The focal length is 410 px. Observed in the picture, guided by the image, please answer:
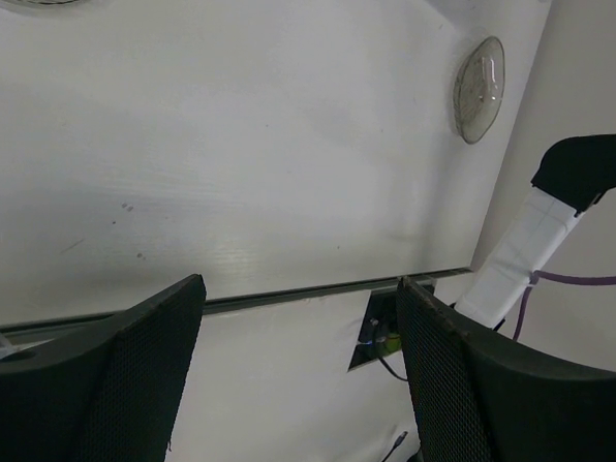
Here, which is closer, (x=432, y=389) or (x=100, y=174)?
(x=432, y=389)

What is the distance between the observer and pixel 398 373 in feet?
2.333

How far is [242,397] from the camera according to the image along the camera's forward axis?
0.439 metres

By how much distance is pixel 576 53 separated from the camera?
2.364 ft

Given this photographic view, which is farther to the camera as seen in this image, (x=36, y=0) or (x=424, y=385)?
(x=36, y=0)

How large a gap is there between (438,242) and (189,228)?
47.5 centimetres

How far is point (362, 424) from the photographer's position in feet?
2.223

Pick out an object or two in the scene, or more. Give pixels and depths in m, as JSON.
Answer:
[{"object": "metal strip", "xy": [294, 295], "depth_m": 0.459}]

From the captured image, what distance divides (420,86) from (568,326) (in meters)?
0.545

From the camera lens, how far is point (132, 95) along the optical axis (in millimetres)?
277

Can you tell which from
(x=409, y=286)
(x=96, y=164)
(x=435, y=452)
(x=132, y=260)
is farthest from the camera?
(x=132, y=260)

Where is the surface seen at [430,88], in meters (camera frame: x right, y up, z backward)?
(0.161, 0.188, -0.532)

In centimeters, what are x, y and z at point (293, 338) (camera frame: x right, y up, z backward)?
(-1.7, -12.5, -47.1)

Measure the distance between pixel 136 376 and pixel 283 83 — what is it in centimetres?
31.6

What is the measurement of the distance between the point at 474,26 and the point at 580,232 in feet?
1.370

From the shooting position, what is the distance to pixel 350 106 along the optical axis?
0.433 metres

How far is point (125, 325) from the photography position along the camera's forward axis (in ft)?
0.312

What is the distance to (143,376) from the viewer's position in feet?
0.320
